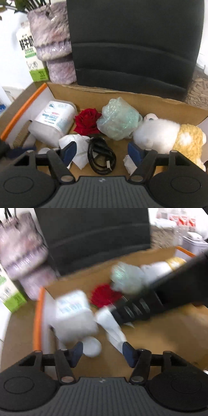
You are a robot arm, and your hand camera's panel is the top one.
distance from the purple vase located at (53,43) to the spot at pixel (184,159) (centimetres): 31.2
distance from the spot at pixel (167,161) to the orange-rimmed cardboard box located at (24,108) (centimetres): 22.2
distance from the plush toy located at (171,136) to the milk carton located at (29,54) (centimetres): 43.1
